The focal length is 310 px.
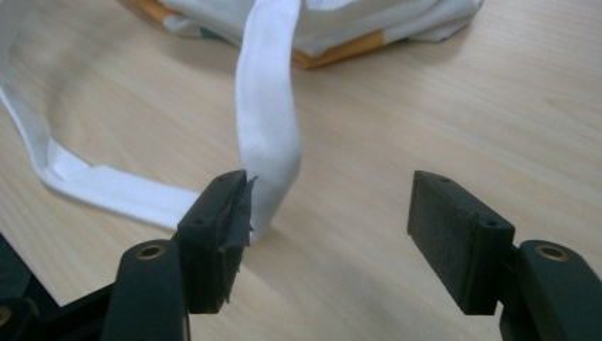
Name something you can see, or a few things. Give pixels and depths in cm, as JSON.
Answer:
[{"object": "strap", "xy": [266, 121], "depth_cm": 12.0}]

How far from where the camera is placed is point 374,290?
13.7cm

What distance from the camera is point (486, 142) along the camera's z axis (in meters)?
0.176

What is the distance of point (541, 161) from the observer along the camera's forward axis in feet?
0.548

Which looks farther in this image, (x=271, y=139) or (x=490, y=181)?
(x=490, y=181)

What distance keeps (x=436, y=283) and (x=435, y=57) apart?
0.523 feet

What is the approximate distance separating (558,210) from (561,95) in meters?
0.087

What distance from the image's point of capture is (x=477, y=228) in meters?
0.068

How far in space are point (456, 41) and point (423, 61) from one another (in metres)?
0.036

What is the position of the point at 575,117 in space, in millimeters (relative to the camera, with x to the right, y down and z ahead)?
(163, -31, 182)

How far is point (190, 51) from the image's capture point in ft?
0.805

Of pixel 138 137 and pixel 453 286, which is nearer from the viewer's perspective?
pixel 453 286

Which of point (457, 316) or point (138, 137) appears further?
point (138, 137)

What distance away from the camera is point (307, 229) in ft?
0.509

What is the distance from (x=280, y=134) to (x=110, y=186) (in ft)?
0.392

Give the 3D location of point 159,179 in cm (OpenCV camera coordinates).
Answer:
(-8.2, 0.6, 17.9)

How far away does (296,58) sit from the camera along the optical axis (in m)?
0.217

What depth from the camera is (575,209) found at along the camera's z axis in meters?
0.151
